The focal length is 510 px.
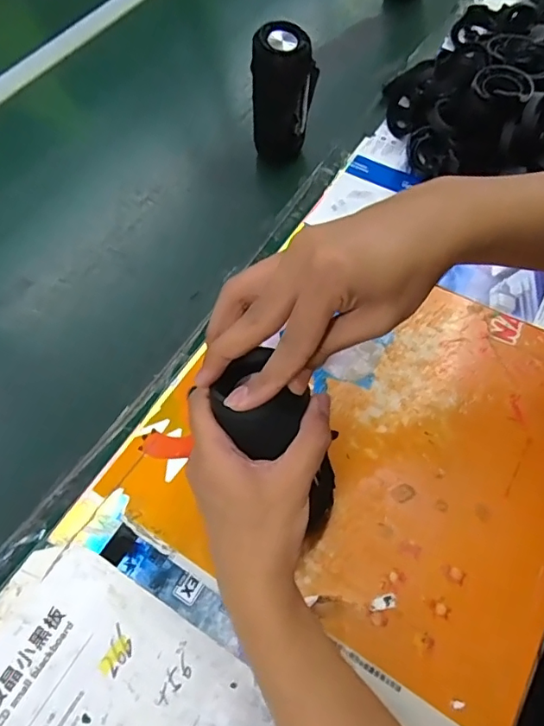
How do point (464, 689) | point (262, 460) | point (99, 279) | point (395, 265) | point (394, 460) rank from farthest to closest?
point (99, 279)
point (394, 460)
point (464, 689)
point (262, 460)
point (395, 265)

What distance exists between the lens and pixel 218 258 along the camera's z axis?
595mm

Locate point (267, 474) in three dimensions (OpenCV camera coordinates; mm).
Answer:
(-3, 72, 332)

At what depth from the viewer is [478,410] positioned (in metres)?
0.483

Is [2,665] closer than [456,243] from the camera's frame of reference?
No

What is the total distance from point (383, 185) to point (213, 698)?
568mm

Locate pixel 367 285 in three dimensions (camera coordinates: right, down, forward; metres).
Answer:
(0.054, -0.044, 0.290)

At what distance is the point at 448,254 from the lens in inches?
12.04

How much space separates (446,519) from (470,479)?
4.3 centimetres

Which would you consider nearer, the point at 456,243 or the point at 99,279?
the point at 456,243

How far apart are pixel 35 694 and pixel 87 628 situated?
5.3 cm

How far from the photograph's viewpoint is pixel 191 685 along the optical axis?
380mm

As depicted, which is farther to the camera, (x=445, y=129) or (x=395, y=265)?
(x=445, y=129)

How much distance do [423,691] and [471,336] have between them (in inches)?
12.59

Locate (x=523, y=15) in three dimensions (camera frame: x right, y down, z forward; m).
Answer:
(0.356, -0.492, 0.728)

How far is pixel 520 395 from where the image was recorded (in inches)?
19.25

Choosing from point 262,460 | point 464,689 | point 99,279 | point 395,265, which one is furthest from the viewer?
point 99,279

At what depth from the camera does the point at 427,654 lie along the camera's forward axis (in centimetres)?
38.5

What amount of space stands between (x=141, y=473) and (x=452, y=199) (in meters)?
0.337

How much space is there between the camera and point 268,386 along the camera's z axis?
307 mm

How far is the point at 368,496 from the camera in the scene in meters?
0.448

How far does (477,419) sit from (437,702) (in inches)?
9.11

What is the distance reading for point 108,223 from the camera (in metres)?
0.647
